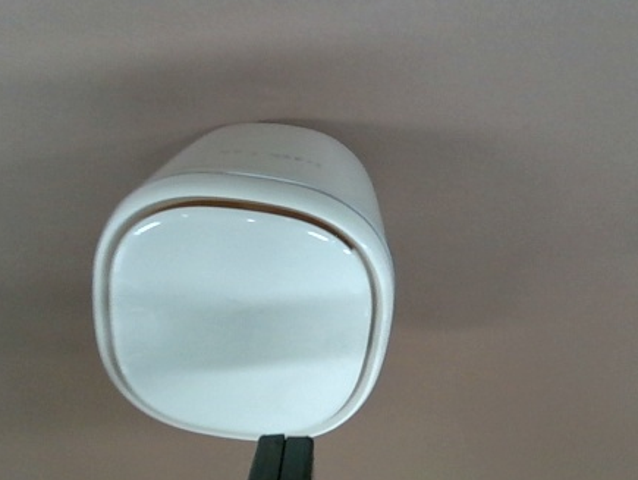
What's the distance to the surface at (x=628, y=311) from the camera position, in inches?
I'd estimate 15.2 inches.

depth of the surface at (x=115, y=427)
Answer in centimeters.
Around 45.6 centimeters.

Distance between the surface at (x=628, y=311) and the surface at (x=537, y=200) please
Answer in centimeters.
They're about 11.1 centimeters apart.

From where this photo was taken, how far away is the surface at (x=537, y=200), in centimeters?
It's about 35.6 centimeters away.

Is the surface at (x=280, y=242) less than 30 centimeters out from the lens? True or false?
True

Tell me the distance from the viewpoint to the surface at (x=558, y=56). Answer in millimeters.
Somewhere near 320 millimeters.

